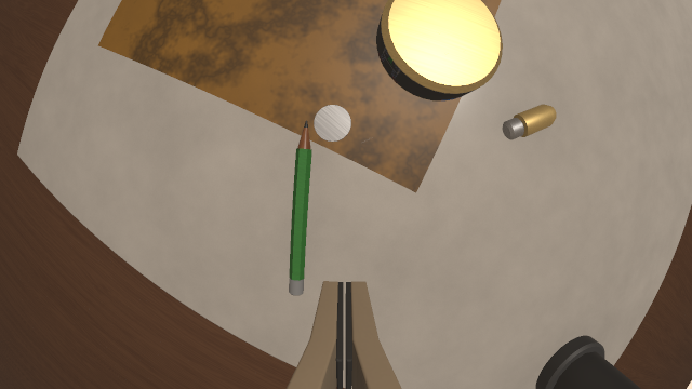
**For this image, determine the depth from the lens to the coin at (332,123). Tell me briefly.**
Looks like 20.6 cm.

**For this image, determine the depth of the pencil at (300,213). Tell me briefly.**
Looks like 20.4 cm.

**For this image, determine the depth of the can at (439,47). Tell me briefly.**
Looks like 17.0 cm.

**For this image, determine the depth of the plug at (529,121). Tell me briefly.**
Looks like 19.3 cm.

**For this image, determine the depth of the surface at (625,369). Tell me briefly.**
Looks like 119.6 cm.

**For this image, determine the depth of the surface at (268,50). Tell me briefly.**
Looks like 20.1 cm.

